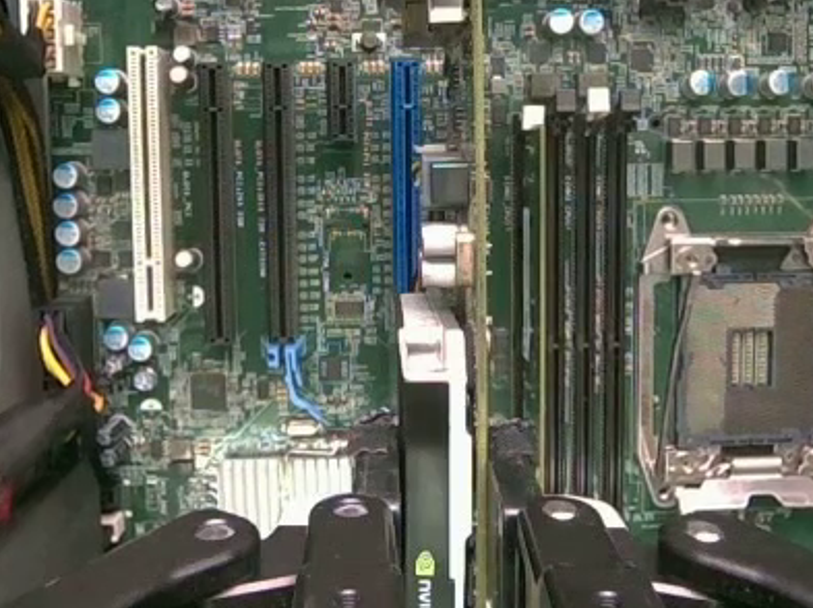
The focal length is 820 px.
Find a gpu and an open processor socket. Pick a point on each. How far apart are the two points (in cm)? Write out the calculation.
Gpu: at (437, 412), depth ~ 13.4 cm
Open processor socket: at (756, 360), depth ~ 27.4 cm
Offset in the image plane ~ 11.7 cm
Depth offset = 27.4 - 13.4 = 14.0 cm
Distance = sqrt(offset in the image plane**2 + depth offset**2) = sqrt(11.7**2 + 14.0**2) = 18.2 cm
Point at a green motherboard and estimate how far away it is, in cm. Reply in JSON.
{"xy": [332, 298], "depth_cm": 27.0}
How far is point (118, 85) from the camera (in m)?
0.26
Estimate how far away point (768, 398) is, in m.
0.28
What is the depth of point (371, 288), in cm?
27.0
